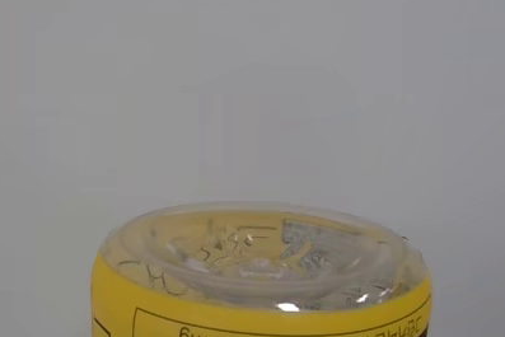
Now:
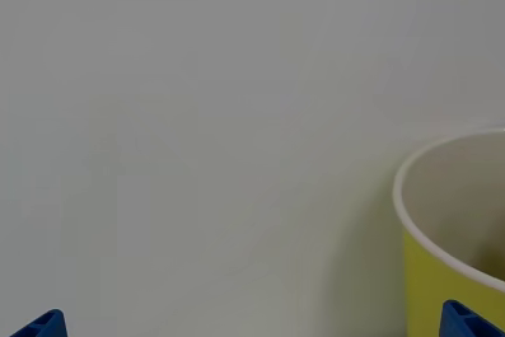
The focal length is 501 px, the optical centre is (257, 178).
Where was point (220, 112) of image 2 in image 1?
out of view
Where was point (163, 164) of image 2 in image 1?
out of view
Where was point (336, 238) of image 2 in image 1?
out of view
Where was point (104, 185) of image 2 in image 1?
out of view
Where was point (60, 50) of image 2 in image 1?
out of view
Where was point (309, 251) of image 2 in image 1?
out of view
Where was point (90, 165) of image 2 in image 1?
out of view
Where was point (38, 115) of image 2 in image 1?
out of view
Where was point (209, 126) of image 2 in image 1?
out of view
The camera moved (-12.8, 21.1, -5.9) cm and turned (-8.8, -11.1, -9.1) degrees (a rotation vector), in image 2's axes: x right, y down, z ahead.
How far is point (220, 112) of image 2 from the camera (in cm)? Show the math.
In image 1: out of view, so can't triangulate
Estimated depth ≈ 36.4 cm
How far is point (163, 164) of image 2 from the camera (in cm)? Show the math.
In image 1: out of view, so can't triangulate
Estimated depth ≈ 37.5 cm
